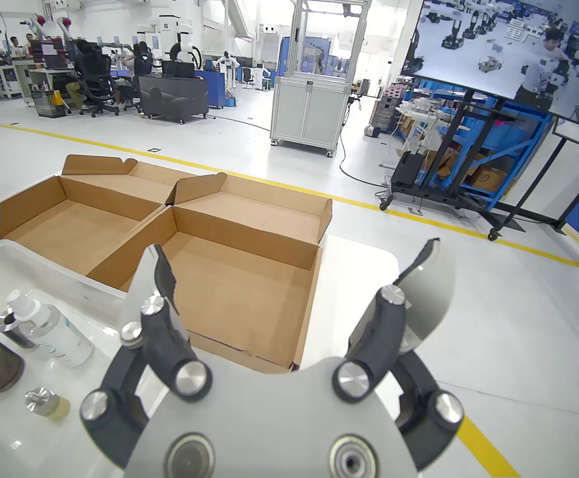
In three-dimensional space, how far apart are the spot at (210, 269) and the bottle located at (50, 331)? Report lengths in m. Round it. Just the number.
0.2
In three-dimensional space, how far apart are the spot at (149, 184) and the spot at (96, 373)? Report lengths in m. Round it. Just the number.
0.5
In three-dimensional space, how far apart are the spot at (448, 181) and the spot at (366, 142)? Report lengths in m. Round it. Just the number.
1.9
In three-dimensional space, how far apart are the spot at (295, 125) and the spot at (271, 50)? Report lengths in m. Round it. Just the number.
4.2
